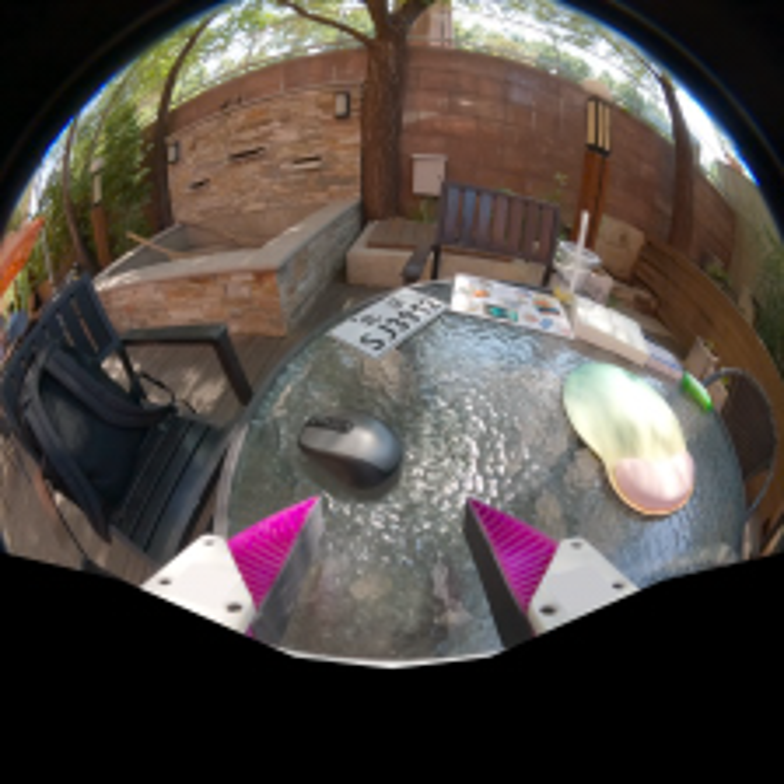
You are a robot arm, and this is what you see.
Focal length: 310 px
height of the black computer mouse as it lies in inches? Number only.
1.4
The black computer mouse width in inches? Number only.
2.1
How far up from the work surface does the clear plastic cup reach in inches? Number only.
4.5
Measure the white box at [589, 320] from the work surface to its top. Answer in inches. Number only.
1.3
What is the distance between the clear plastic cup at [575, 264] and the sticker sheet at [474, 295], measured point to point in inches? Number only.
8.2
